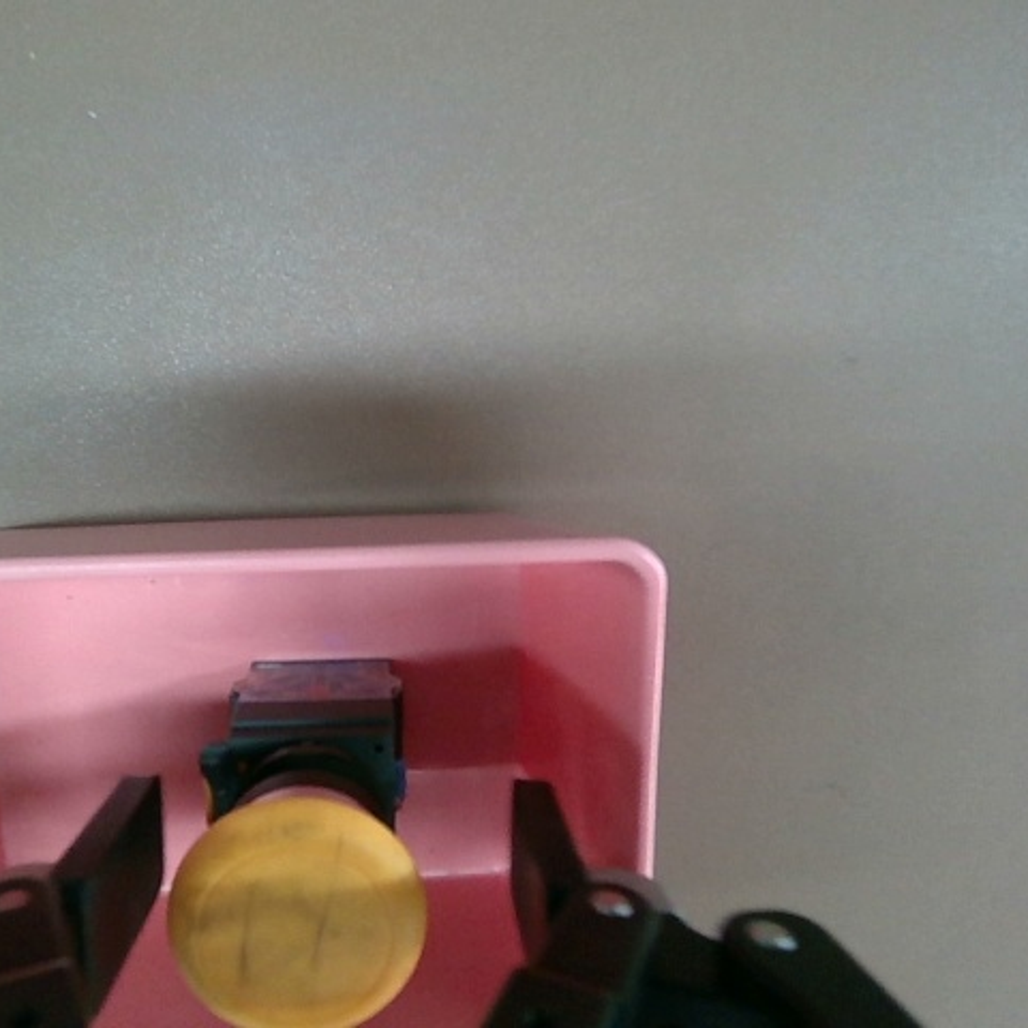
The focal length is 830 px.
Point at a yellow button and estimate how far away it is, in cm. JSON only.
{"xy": [298, 898], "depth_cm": 12.1}
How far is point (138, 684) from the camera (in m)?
0.197
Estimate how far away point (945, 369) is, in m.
0.201
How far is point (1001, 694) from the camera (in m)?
0.216
